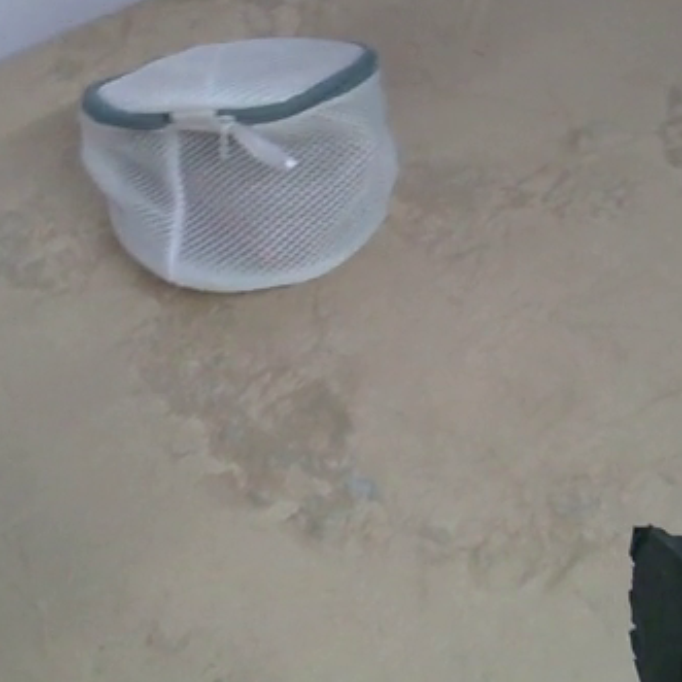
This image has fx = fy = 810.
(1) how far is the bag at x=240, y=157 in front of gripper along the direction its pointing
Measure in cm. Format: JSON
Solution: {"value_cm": 34.3}
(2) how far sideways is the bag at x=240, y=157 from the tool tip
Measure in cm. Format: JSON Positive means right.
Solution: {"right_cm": -0.4}
